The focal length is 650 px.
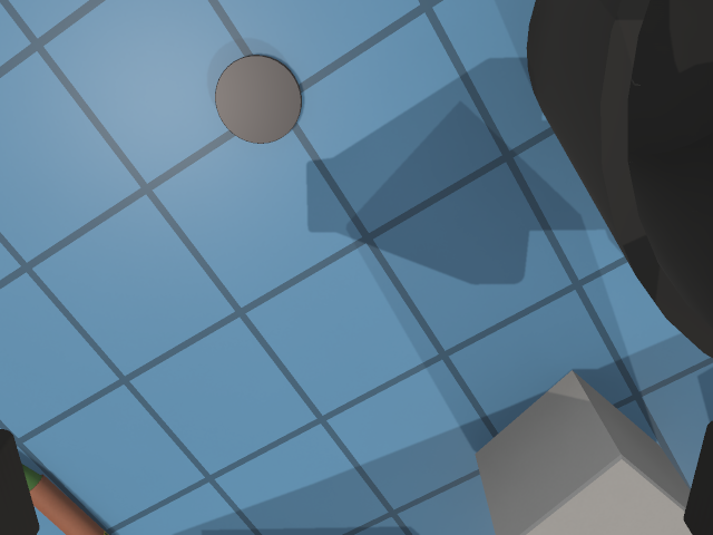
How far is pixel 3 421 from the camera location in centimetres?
19.7

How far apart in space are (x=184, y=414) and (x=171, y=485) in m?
0.027

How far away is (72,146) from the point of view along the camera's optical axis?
0.166 m

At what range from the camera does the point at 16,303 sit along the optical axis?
182 mm

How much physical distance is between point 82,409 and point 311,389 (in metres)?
0.069

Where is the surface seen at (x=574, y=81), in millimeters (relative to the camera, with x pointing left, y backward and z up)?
(-30, -90, 26)

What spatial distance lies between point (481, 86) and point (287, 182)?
54 millimetres

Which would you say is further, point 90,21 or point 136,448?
point 136,448

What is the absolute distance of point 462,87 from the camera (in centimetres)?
16.0

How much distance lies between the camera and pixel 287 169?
0.168 meters

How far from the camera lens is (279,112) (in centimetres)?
16.0

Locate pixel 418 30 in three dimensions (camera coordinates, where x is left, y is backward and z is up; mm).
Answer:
(-15, -155, 56)

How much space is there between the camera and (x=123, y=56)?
6.20 inches

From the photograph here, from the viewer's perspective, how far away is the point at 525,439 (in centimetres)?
18.4

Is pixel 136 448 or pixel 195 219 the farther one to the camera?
pixel 136 448

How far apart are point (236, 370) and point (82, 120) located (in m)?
0.079

